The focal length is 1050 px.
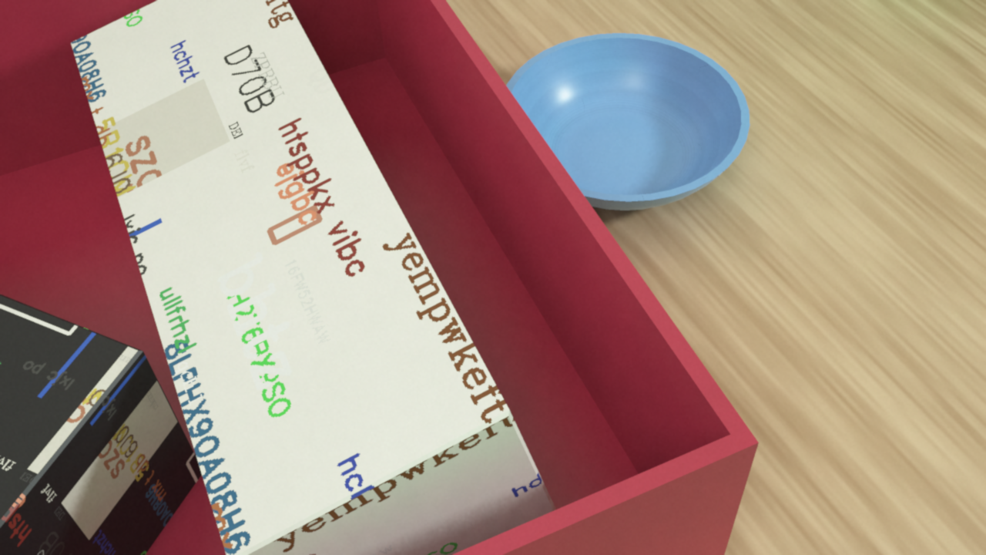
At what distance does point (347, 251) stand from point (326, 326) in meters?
0.023

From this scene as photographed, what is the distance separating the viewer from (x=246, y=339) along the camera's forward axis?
0.867ft

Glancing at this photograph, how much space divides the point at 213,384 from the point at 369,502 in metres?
0.052

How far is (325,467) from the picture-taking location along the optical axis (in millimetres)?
239

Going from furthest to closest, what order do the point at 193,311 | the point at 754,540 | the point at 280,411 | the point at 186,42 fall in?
1. the point at 186,42
2. the point at 754,540
3. the point at 193,311
4. the point at 280,411

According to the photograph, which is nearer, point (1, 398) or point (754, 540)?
point (1, 398)

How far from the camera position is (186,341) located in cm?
26.8

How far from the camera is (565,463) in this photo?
1.047 ft

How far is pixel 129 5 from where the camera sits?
0.380 metres

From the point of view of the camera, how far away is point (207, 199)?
0.968 ft

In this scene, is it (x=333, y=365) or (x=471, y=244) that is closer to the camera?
(x=333, y=365)

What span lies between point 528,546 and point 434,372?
46mm

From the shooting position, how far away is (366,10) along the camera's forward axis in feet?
1.392

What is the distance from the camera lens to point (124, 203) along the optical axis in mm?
302

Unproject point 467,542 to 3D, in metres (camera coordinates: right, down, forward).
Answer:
(-0.006, 0.069, 0.274)

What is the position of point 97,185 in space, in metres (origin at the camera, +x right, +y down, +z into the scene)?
(-0.151, -0.035, 0.403)
